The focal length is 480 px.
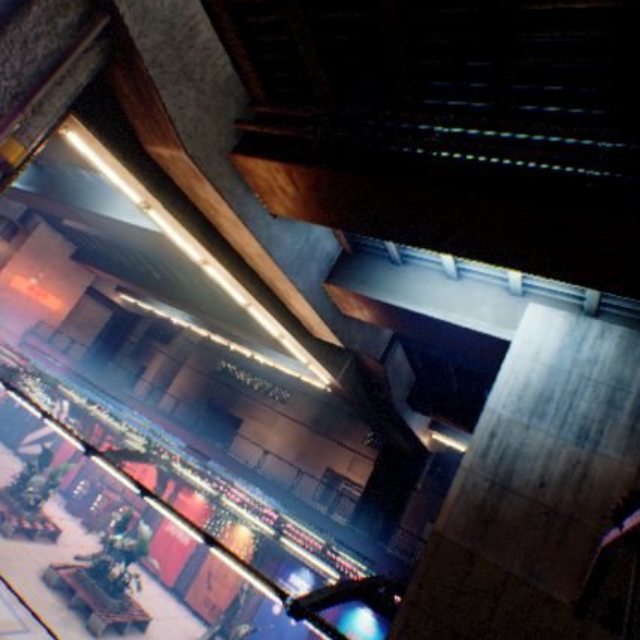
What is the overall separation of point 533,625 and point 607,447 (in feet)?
12.6

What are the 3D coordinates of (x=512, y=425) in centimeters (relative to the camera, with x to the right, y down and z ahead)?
(442, 242, 1082)

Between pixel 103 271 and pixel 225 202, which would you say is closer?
pixel 225 202

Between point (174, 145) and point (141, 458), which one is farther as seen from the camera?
point (141, 458)

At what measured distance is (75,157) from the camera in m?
16.2

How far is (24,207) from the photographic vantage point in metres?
37.2

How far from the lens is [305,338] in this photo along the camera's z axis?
57.8 ft

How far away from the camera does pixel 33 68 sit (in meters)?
7.60

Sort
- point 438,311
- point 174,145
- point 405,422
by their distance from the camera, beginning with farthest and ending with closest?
point 405,422
point 438,311
point 174,145

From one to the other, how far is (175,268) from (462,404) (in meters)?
20.0

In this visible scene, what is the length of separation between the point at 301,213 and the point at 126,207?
1264 centimetres

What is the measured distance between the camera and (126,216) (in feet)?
67.7

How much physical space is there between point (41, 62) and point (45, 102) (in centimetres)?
58

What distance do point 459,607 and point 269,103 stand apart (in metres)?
11.1

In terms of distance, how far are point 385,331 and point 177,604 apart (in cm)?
1711

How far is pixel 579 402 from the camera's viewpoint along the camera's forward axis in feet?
34.4

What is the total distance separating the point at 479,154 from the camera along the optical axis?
7.47 m

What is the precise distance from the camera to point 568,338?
11.2m

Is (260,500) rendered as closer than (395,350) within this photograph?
Yes

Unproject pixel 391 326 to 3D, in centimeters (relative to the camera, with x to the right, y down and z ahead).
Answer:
(232, 22, 1534)

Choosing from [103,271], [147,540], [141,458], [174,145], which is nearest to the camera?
[174,145]

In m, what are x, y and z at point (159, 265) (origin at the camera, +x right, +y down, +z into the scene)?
(-10.74, -3.66, 32.60)

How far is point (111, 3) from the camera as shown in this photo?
7806mm
